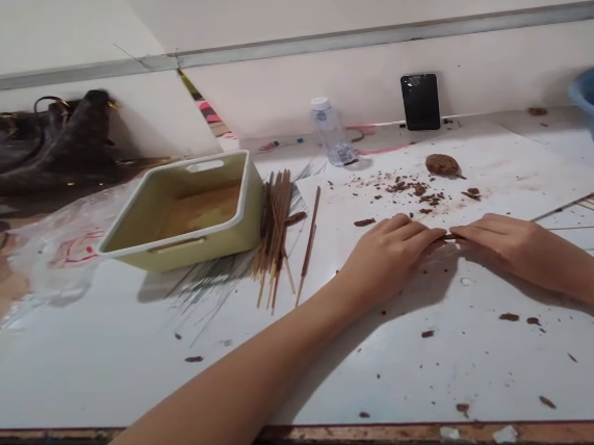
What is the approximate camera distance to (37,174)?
0.819 meters

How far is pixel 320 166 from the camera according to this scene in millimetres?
684

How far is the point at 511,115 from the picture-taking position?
1.959 ft

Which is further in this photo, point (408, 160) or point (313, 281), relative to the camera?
point (408, 160)

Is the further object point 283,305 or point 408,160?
point 408,160

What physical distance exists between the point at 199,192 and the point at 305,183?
20.7 cm

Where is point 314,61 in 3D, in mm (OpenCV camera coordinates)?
(24, -428, 593)

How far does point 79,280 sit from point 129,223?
127 mm

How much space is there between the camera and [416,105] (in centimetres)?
59.6

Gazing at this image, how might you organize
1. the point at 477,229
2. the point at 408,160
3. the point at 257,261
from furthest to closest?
the point at 408,160 > the point at 257,261 > the point at 477,229

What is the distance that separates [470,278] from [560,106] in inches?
23.86

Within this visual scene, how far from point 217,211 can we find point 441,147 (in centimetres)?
46.5

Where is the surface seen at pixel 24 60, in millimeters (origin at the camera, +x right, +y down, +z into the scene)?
(-548, -449, 749)

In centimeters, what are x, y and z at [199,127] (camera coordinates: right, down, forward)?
(-23.2, -30.3, 81.8)

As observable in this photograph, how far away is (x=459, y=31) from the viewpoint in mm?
433

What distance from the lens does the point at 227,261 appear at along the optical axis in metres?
0.563

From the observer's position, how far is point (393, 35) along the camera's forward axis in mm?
481

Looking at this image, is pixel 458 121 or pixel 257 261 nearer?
pixel 257 261

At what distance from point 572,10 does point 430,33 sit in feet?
0.807

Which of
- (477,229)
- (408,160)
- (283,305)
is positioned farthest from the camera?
(408,160)

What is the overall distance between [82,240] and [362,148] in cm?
56.9

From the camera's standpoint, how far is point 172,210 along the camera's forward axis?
2.222 feet

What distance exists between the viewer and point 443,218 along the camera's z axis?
460mm
